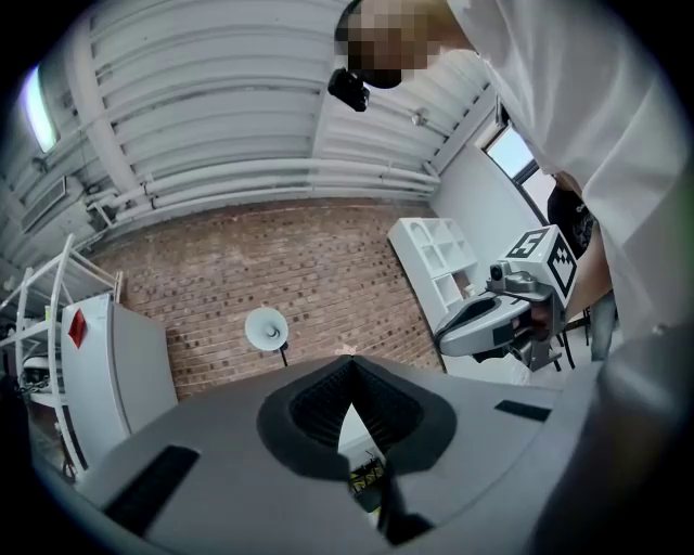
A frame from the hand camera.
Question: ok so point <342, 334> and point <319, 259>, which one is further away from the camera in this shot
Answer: Point <319, 259>

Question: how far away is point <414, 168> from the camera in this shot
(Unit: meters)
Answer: Approximately 2.31 metres

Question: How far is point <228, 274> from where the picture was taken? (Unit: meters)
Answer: Approximately 1.12 metres

